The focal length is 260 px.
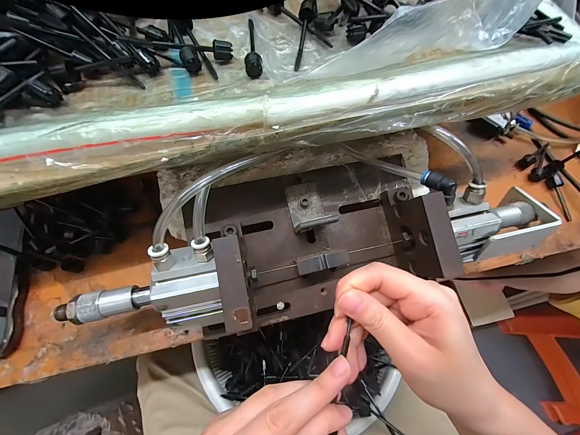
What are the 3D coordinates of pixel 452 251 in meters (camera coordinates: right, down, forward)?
(0.133, 0.028, 0.213)

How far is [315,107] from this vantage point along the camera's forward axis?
0.196 m

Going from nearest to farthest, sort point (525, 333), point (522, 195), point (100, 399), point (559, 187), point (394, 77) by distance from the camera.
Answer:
point (394, 77) → point (522, 195) → point (559, 187) → point (525, 333) → point (100, 399)

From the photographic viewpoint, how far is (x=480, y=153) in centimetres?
37.1

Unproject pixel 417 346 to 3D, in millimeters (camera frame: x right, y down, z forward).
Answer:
(75, 77, 154)

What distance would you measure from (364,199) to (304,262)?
10.2 centimetres

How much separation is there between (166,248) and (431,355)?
192 mm

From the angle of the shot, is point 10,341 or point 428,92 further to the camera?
point 10,341

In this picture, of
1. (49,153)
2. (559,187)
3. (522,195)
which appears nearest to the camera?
(49,153)

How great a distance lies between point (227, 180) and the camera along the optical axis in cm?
28.9

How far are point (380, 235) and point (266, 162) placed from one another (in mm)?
150

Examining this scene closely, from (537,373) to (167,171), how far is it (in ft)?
4.107

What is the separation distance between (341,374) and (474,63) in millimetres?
266

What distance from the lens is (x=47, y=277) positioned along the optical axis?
286mm

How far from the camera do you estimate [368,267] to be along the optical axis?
0.171m

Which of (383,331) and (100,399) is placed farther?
(100,399)

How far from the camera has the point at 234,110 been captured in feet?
0.607

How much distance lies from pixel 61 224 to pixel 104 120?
193 mm

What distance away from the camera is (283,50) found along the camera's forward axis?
24.6cm

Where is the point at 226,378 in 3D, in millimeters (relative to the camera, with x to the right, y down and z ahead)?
(-107, 268, 434)

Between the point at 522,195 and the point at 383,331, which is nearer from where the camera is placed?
the point at 383,331

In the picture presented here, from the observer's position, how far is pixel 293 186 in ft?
0.899

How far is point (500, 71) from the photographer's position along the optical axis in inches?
8.84
